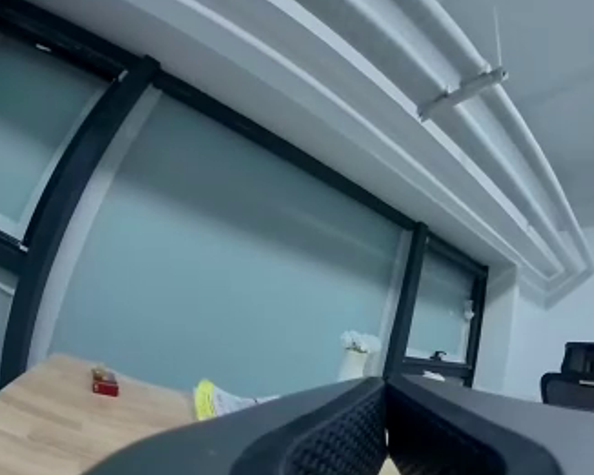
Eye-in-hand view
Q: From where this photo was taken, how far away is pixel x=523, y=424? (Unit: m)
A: 0.05 m.
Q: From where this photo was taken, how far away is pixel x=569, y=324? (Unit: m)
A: 1.63 m.
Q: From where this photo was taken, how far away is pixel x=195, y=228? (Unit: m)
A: 1.10 m.
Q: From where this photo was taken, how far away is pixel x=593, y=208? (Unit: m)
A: 1.71 m.
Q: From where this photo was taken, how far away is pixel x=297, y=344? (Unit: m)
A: 1.21 m.
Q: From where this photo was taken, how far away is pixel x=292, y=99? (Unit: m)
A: 0.97 m.
